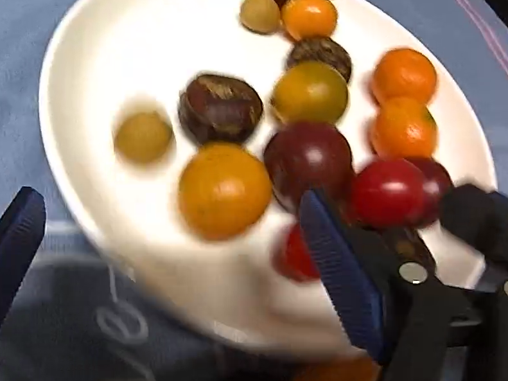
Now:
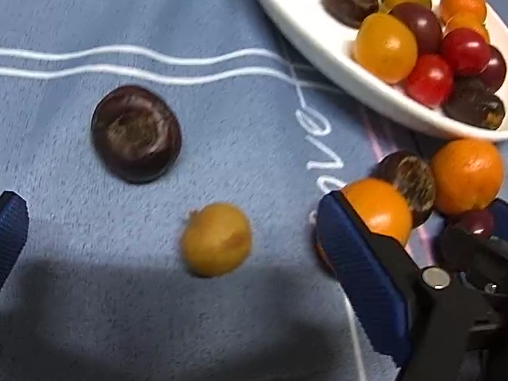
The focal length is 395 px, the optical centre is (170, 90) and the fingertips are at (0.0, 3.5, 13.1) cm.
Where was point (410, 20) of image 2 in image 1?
[296, 154]
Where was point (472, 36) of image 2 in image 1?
[397, 173]
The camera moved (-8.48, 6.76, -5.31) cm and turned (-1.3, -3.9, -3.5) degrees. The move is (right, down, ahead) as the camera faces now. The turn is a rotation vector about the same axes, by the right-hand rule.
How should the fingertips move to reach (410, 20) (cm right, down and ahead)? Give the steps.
Same point in image 1: (296, 154)
Lens distortion: too large to triangulate
Depth ≈ 20.2 cm
Right of the camera ≈ 14.3 cm
Down from the camera ≈ -4.2 cm
Offset = (right, down, depth) - fingertips = (14.3, -4.2, 20.2) - (0.0, 3.5, 13.1) = (14.3, -7.7, 7.1) cm
Would the fingertips close on that exact spot? no
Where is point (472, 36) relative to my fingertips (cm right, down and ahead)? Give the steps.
Same point in image 1: (397, 173)
Lens distortion: too large to triangulate
Depth ≈ 17.9 cm
Right of the camera ≈ 17.6 cm
Down from the camera ≈ -3.1 cm
Offset = (right, down, depth) - fingertips = (17.6, -3.1, 17.9) - (0.0, 3.5, 13.1) = (17.6, -6.6, 4.8) cm
Would the fingertips close on that exact spot? no
